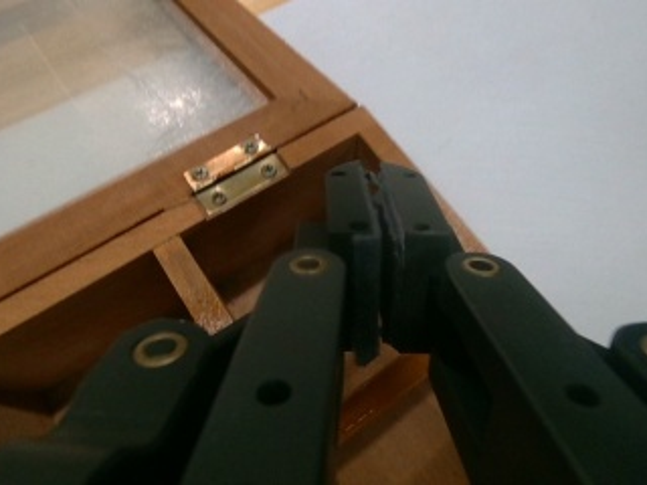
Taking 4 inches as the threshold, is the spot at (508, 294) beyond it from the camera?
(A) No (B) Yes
(A) No
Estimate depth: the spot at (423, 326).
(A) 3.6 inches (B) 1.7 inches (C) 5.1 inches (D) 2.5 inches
(A) 3.6 inches
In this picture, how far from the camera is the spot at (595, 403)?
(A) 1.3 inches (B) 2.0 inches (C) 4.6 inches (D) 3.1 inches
(B) 2.0 inches
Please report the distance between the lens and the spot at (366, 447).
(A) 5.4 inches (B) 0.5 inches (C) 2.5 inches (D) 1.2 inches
(A) 5.4 inches
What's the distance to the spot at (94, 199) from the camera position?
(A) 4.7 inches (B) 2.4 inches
(A) 4.7 inches
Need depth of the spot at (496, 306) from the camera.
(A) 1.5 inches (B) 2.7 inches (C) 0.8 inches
(B) 2.7 inches
